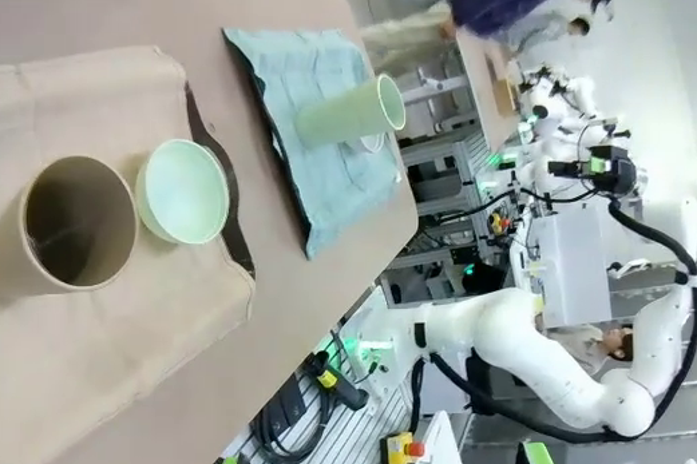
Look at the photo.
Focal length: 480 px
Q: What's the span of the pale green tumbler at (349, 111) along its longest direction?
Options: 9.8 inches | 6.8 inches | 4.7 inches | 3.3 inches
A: 6.8 inches
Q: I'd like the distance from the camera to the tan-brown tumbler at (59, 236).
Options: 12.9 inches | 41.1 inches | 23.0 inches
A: 12.9 inches
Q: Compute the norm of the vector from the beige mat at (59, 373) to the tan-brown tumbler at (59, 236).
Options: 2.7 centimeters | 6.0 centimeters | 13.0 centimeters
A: 13.0 centimeters
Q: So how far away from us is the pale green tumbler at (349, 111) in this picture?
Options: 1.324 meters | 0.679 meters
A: 0.679 meters
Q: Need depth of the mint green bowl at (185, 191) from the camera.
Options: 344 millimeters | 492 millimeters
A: 492 millimeters
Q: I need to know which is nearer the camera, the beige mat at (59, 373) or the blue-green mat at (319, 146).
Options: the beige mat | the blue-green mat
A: the beige mat
